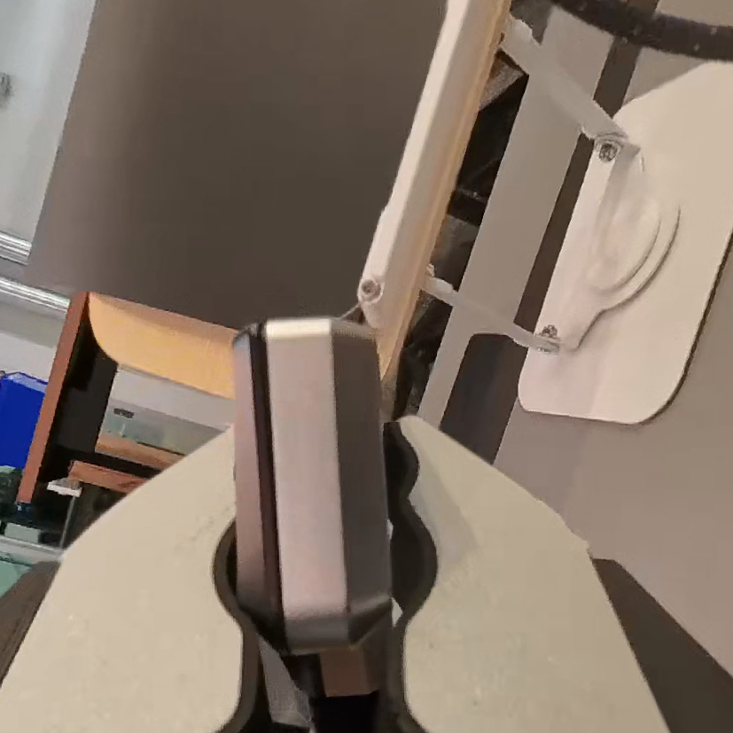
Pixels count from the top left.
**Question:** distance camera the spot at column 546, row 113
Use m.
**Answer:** Somewhere near 0.696 metres.

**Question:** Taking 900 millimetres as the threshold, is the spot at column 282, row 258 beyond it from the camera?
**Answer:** no

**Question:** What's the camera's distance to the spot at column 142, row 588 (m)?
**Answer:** Its depth is about 0.084 metres.

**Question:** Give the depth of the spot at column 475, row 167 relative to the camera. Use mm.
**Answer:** Close to 2456 millimetres.

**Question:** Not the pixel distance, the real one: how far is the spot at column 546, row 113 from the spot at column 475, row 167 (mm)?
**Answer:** ~1812 millimetres

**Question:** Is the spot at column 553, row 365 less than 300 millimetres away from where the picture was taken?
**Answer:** no

